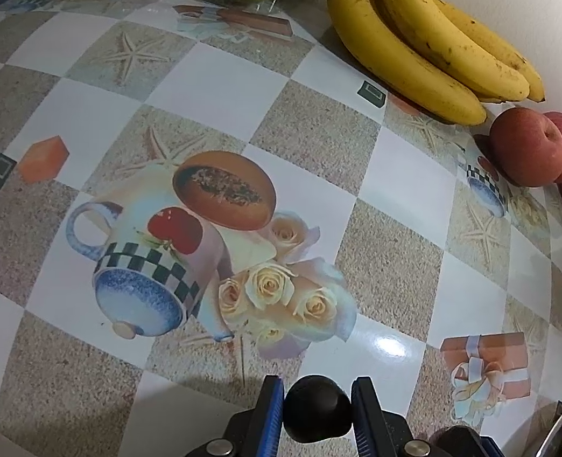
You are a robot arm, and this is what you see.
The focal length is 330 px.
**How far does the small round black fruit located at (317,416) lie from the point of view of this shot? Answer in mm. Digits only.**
99

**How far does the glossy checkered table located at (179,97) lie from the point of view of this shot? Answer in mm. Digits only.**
174

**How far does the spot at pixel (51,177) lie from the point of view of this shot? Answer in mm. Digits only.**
140

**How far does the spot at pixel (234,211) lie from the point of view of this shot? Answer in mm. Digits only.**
159

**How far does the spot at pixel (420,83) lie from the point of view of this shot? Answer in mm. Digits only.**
212

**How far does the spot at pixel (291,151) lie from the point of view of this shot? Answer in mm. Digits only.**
180

